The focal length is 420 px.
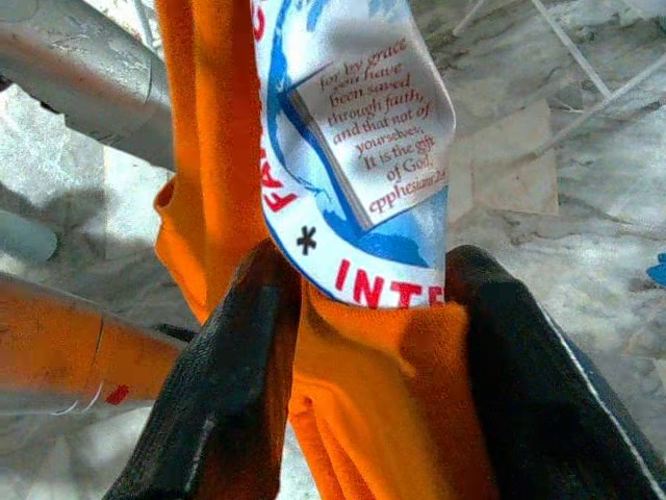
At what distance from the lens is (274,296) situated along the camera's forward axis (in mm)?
67

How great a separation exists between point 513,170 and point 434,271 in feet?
3.388

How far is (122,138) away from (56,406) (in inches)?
9.49

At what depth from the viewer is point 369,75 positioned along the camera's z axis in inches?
2.57

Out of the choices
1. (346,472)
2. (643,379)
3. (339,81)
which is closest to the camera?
(339,81)

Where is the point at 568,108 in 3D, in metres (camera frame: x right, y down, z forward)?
(0.596, -0.348, 1.060)

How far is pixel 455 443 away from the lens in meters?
0.061

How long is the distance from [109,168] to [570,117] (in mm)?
1122

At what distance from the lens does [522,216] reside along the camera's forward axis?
3.144 feet

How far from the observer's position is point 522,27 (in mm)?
1146

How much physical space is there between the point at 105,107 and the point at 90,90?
0.060 ft

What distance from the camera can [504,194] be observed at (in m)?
0.974

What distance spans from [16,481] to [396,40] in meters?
0.962

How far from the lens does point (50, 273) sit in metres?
0.888

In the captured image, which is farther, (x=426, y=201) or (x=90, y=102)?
(x=90, y=102)

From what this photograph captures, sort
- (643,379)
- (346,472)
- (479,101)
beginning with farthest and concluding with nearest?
1. (479,101)
2. (643,379)
3. (346,472)

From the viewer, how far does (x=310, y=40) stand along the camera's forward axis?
64mm

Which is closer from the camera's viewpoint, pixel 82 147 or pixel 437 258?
pixel 437 258

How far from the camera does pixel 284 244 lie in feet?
0.233

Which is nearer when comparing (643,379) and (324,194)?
(324,194)

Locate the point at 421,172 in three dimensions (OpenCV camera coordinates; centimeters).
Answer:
(1.4, -1.2, 6.7)

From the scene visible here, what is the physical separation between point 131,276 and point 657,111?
1.328 meters

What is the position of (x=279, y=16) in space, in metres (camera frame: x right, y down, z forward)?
(-0.008, -0.035, 0.064)
